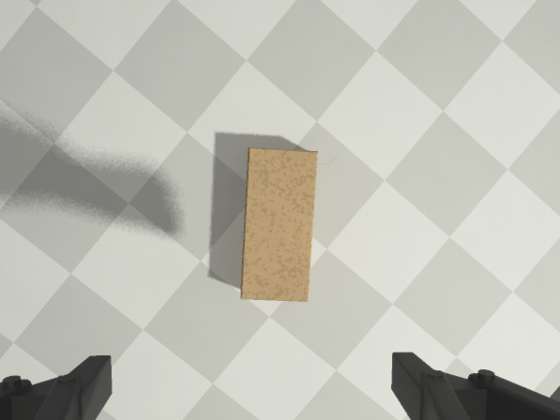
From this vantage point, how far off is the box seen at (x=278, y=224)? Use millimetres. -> 247mm
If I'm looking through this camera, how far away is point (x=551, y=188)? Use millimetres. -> 280mm
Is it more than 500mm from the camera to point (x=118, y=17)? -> no
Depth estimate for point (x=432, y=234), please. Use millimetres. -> 277mm
